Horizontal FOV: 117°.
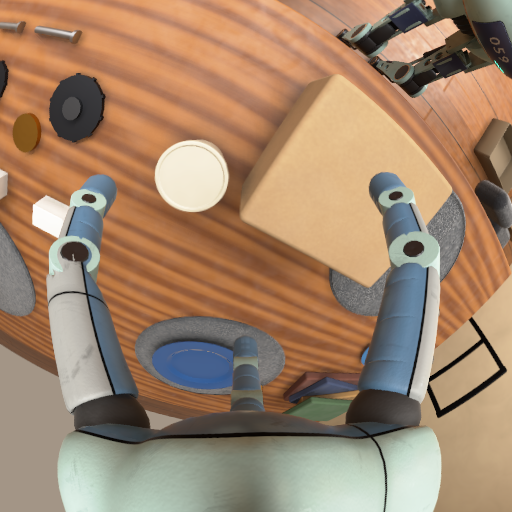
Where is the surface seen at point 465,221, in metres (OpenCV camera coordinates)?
(0.524, -0.086, 0.470)

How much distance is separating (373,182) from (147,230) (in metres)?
0.436

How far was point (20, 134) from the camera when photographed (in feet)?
0.954

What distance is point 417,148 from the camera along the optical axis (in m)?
0.256

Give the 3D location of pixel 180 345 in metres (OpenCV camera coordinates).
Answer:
(-0.204, 0.242, 0.628)

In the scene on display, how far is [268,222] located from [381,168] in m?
0.161

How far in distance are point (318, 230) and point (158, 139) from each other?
11.41 inches

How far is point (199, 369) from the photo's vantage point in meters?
0.727

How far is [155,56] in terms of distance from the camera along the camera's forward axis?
0.277 m

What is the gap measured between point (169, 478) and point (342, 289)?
0.592 metres

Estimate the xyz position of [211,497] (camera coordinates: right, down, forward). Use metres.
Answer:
(-0.005, 0.025, 0.017)

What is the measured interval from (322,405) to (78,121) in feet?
3.297

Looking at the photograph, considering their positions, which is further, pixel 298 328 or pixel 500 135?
pixel 500 135

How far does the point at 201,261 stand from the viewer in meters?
0.503

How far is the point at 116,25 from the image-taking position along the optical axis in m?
0.231

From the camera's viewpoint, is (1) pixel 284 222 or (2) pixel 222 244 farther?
(2) pixel 222 244

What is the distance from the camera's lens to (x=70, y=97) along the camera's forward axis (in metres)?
0.275

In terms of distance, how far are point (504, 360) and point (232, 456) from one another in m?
2.926

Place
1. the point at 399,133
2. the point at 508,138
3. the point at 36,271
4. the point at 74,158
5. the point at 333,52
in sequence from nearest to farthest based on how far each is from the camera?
the point at 399,133
the point at 333,52
the point at 74,158
the point at 36,271
the point at 508,138

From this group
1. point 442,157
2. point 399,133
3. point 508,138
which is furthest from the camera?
point 508,138

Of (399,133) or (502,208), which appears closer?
(399,133)

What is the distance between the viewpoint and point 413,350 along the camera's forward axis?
0.048 metres

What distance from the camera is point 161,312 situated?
0.586m
